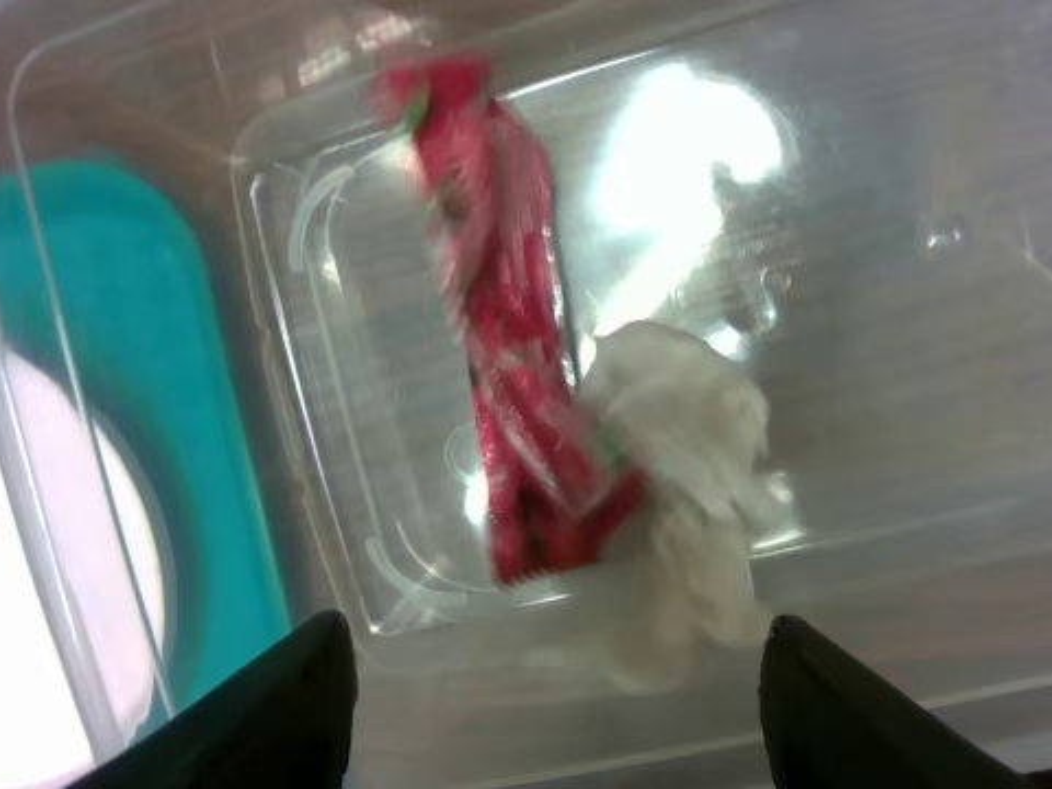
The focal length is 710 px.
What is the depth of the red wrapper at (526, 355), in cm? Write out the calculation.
Real size ≈ 16.2 cm
Edge pixels: (452, 57), (578, 563)
Apparent size = sqrt((578 - 452)^2 + (563 - 57)^2) = 521 px
Depth = focal length * real size / apparent size = 710 * 16.2 / 521 = 22.1 cm
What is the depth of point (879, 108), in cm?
20.9
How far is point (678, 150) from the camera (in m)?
0.22
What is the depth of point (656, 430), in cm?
22.2
